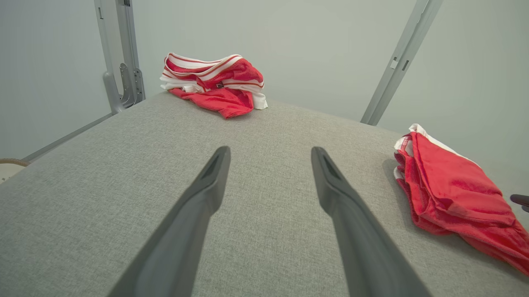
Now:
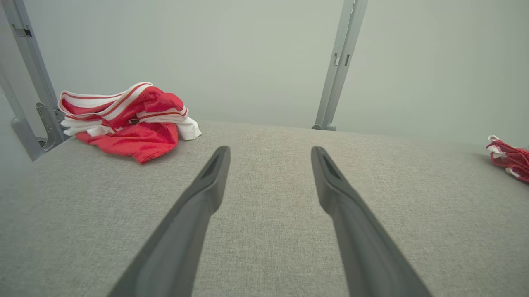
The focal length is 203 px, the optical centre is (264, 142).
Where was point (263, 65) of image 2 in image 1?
[322, 58]
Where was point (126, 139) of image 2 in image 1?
[215, 98]
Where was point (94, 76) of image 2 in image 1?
[173, 47]
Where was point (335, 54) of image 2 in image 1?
[395, 58]
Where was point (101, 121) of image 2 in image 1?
[195, 81]
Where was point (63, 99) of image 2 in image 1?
[168, 58]
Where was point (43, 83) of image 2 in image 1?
[130, 47]
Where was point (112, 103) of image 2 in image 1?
[210, 67]
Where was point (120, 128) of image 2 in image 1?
[209, 89]
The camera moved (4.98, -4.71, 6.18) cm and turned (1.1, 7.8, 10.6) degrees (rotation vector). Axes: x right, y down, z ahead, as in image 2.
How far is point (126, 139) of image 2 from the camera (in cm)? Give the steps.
In image 1: (215, 98)
Lens distortion: small
Corrected for the turn = (215, 98) rotated by (-1.1, -7.8, -10.6) degrees = (178, 113)
Shift in x = 178 - 126 = 52 px
Pixels from centre = 178 - 264 = -86 px
Depth = (focal length * move right - pixels from centre * move ahead) / shift = (203 * 4.98 - (-86) * 6.18) / 52 = (1010.94 - (-531.48)) / 52 = 1542.42 / 52 = 29.7 cm
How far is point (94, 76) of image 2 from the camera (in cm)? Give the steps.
In image 1: (173, 47)
Lens distortion: too large to triangulate
Estimated depth ≈ 59.6 cm
